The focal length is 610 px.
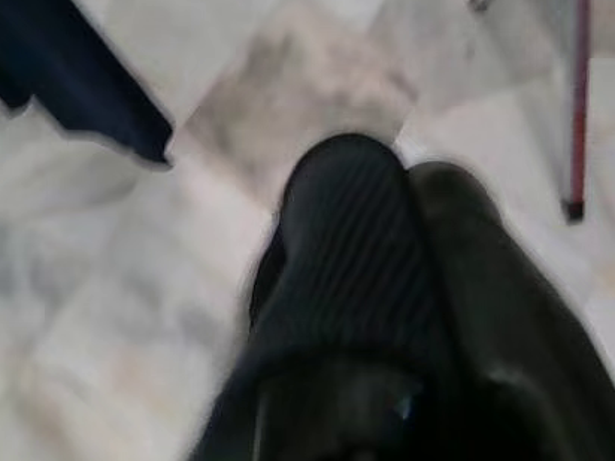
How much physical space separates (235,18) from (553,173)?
571 mm

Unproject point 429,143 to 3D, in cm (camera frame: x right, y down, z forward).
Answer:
(17.3, -12.4, 84.6)

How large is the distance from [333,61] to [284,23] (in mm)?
122

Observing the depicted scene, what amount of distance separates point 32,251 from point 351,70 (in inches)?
21.10

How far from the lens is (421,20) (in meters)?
0.947

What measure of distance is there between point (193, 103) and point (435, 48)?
38.5cm

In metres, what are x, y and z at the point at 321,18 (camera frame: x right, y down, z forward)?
(0.024, -0.349, 0.978)

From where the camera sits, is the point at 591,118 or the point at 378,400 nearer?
the point at 378,400

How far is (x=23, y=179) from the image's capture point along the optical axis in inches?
35.90

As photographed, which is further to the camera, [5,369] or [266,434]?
[5,369]

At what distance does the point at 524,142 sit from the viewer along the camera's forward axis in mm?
828

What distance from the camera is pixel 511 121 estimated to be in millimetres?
844

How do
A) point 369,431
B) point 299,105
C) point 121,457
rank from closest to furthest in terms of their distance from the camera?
point 369,431
point 121,457
point 299,105

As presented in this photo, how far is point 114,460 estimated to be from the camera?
723 mm

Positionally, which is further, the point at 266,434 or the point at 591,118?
the point at 591,118

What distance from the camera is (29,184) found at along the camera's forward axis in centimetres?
90.7

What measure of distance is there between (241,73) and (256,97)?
0.185 feet

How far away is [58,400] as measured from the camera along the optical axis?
0.765 meters

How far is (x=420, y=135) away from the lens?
85.4cm

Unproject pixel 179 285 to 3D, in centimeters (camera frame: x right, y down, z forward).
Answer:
(-16.9, 7.3, 80.9)

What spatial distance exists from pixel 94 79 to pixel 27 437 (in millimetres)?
448

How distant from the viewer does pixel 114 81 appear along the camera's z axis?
62.6 centimetres

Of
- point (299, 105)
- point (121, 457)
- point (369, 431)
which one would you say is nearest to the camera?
point (369, 431)
